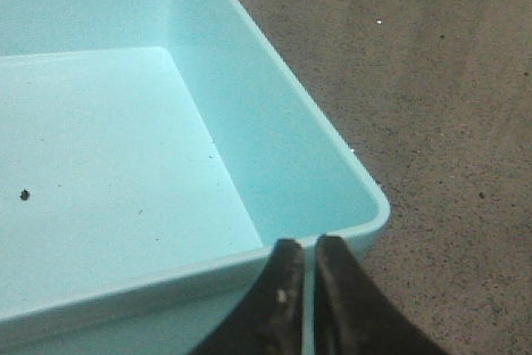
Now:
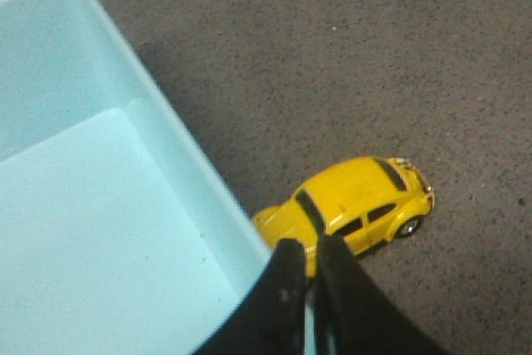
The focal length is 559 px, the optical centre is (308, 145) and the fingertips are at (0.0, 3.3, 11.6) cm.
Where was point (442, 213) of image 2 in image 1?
[414, 185]
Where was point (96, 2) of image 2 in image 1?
out of view
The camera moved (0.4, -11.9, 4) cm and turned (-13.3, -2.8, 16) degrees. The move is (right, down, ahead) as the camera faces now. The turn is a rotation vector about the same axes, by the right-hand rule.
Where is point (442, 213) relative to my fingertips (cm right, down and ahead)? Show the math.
Same point in image 1: (414, 185)
Lens distortion: small
With the camera's turn undone = (414, 185) rotated by (13.3, 2.8, -16) degrees = (433, 20)
Parallax in y = 20 - 213 = -193 px
Pixels from centre = 20 - 145 = -125 px
Depth = (focal length * move down - pixels from centre * move ahead) / parallax = (559 * (-11.9) - (-125) * 4) / (-193) = (-6652.1 - (-500)) / (-193) = -6152.1 / (-193) = 31.9 cm
Right of the camera = (x - centre x) * depth / focal length = (442 - 308) * 31.9 / 559 = 7.6 cm
Down from the camera = (y - centre y) * depth / focal length = (213 - 145) * 31.9 / 559 = 3.9 cm
From the fingertips = (right, down, depth) - fingertips = (7.6, 3.9, 31.9) - (0.0, 3.3, 11.6) = (7.6, 0.6, 20.3) cm
Would closing now pinch that exact spot? no
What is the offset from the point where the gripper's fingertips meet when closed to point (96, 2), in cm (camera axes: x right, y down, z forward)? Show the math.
Same point in image 1: out of view, so can't triangulate
Estimated depth ~ 29.2 cm
Right of the camera = (x - centre x) * depth / focal length = (96 - 308) * 29.2 / 559 = -11.1 cm
Down from the camera = (y - centre y) * depth / focal length = (2 - 145) * 29.2 / 559 = -7.5 cm
From the fingertips = (right, down, depth) - fingertips = (-11.1, -7.5, 29.2) - (0.0, 3.3, 11.6) = (-11.1, -10.8, 17.6) cm
Would closing now pinch that exact spot? no
